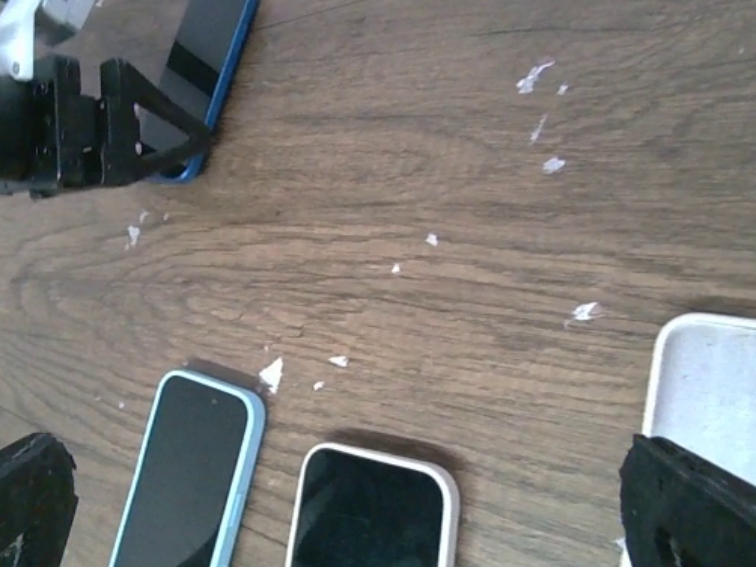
the phone case at (181,376) lateral displacement	Left: 9.3 cm.
